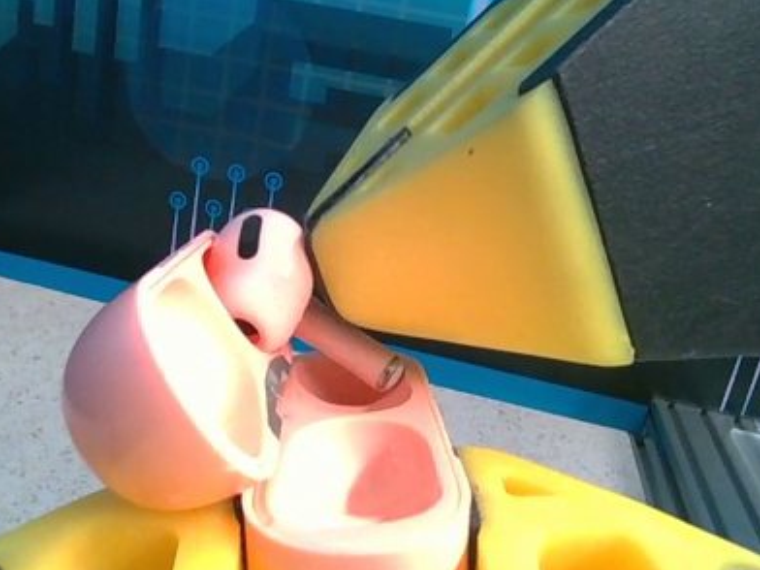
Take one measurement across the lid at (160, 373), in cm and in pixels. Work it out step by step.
Actual size ≈ 2.0 cm
Edges: (124, 294), (218, 500)
Size in pixels = √((218 − 124)² + (500 − 294)²) = 226 px
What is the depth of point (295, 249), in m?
0.100
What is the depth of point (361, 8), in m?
0.653
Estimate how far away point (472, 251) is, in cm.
9.0
